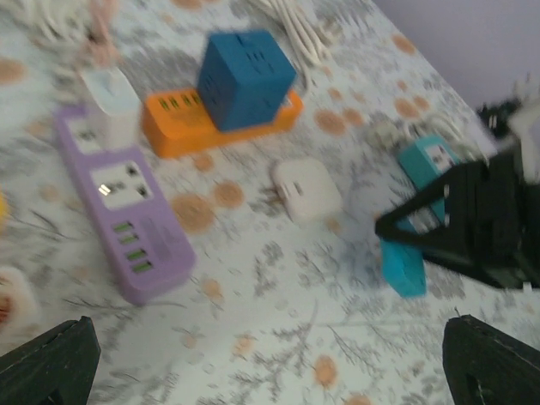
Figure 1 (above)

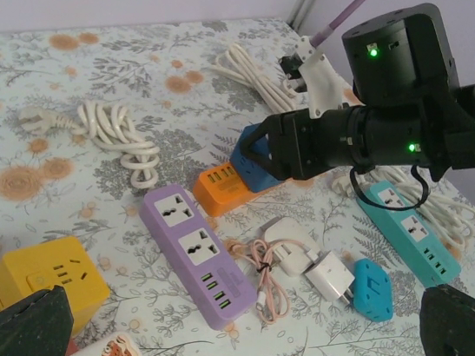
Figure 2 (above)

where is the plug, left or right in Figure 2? right
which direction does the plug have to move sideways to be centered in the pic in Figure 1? right
